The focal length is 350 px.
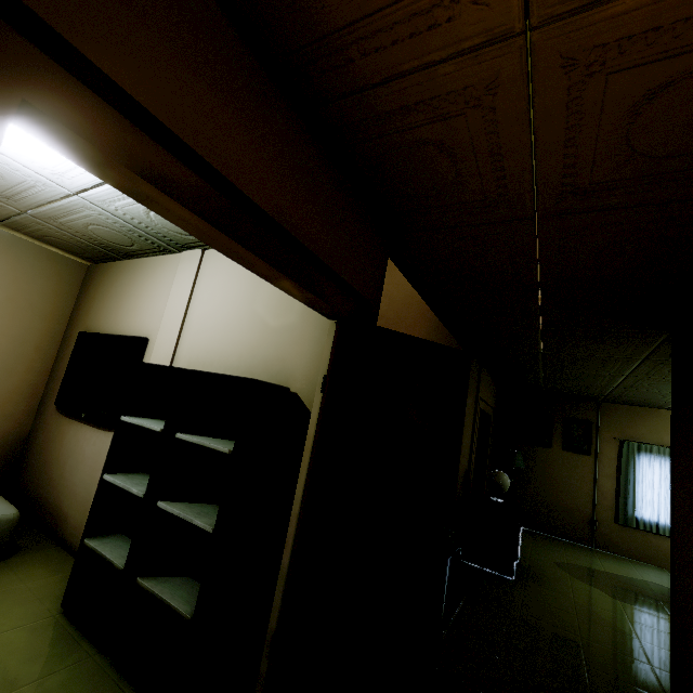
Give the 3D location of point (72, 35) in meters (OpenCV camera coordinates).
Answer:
(-0.63, -0.71, 0.79)

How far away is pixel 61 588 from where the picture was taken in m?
2.50

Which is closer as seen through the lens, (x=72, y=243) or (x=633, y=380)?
(x=72, y=243)

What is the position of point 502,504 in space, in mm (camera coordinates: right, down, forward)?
(2185, 2201, 4840)

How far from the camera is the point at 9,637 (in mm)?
1990

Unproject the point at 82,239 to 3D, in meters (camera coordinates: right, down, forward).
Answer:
(-2.66, -1.08, 3.50)

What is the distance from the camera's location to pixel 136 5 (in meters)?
0.91

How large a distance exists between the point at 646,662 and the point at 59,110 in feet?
16.8

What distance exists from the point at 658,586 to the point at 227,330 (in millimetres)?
7016

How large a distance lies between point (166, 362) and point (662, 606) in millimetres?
6435

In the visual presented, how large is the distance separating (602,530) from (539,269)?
684 cm

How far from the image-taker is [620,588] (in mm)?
4691

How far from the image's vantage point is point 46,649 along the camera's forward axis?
196 centimetres

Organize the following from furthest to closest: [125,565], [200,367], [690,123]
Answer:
[200,367], [125,565], [690,123]

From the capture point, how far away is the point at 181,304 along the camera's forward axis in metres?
3.08

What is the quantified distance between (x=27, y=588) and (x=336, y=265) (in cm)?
311

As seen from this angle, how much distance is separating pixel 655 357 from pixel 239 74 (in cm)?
468

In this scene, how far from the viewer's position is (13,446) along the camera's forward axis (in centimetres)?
382

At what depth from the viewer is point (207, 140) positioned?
1106 millimetres

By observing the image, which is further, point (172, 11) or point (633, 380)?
point (633, 380)

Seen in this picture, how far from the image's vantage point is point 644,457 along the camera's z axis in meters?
6.56

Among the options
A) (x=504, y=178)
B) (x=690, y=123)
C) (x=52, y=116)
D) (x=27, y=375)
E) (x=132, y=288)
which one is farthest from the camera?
(x=27, y=375)
